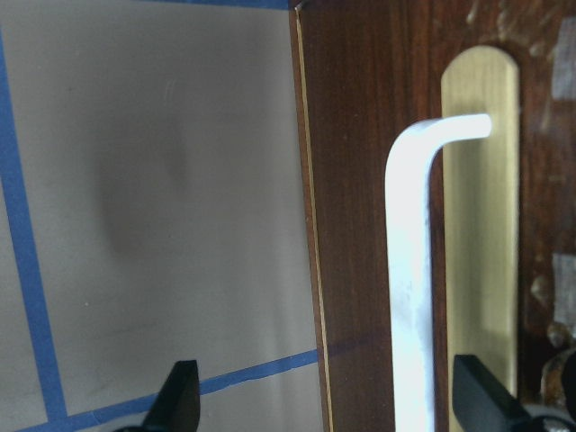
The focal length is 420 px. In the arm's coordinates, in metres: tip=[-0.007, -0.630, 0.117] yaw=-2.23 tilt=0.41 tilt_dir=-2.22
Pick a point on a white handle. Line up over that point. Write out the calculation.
White handle: at (415, 148)
Where the gripper would land: (235, 288)
Gap right in the picture ≈ 0.014 m
Gap up in the picture ≈ 0.082 m
Picture right, in the arm's axes = (cos(yaw), sin(yaw)) = (cos(-2.23), sin(-2.23)) = (-0.612, -0.790)
Picture up, in the arm's axes = (-sin(yaw), cos(yaw)) = (0.790, -0.612)
Move = gap right × picture right + gap up × picture up = 0.014 × (-0.612, -0.790) + 0.082 × (0.790, -0.612) = (0.056, -0.061) m
Goal = tip + move = (-0.007, -0.630) + (0.056, -0.061) = (0.049, -0.691) m
Length of the move = √(0.056² + (-0.061)²) = 0.083 m
Lined up before the move (within 0.02 m)? 0.083 ≥ 0.02, so no
